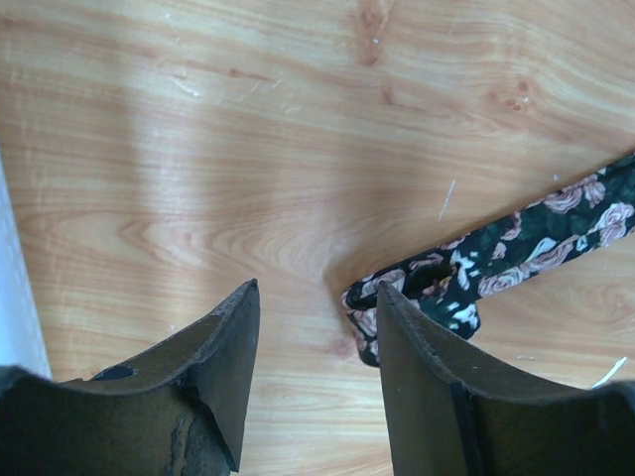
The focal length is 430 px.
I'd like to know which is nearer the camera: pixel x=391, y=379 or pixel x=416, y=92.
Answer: The closer one is pixel x=391, y=379.
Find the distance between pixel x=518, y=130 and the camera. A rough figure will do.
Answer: I'd say 9 inches.
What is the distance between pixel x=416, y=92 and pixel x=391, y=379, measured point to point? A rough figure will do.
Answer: I'd say 6 inches.
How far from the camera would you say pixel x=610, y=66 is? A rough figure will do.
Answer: 9 inches.
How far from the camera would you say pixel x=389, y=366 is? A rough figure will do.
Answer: About 5 inches from the camera.
